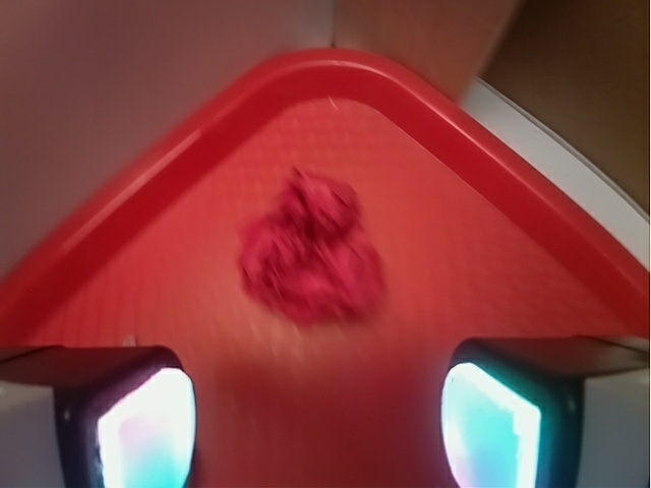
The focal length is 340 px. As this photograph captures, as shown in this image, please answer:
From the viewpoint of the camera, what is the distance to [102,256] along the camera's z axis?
14.7 centimetres

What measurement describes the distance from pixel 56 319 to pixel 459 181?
195mm

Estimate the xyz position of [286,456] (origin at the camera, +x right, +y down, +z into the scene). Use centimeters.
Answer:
(-0.9, 7.9, 12.5)

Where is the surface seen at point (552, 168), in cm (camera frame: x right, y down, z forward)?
(12.4, -4.1, 16.3)

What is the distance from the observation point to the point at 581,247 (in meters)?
0.14

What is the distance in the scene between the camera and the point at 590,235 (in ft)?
0.44

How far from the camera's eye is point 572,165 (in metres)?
0.16

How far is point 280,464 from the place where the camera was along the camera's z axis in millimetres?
124

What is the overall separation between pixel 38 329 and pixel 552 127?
10.63 inches

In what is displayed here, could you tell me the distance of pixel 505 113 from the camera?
0.565 ft

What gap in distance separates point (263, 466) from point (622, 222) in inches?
7.94

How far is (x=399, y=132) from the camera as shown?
0.548 feet

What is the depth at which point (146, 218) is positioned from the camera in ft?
0.50

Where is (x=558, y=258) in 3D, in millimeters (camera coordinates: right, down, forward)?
(113, 4, 145)

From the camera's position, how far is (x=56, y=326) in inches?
5.50

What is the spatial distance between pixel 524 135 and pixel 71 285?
0.23 m
